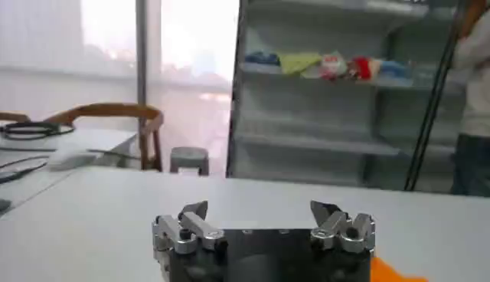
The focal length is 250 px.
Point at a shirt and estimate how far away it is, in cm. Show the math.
Position in the image: (472, 52)
Edges: (471, 31), (471, 135)
Size in the image = 135 - 31 = 104 px
True size ≈ 47.4 cm
Distance from the camera = focal length * true size / size in the image = 250 * 47.4 / 104 = 113.9 cm
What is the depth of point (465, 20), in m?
1.18
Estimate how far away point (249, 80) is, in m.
1.62
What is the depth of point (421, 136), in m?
1.23
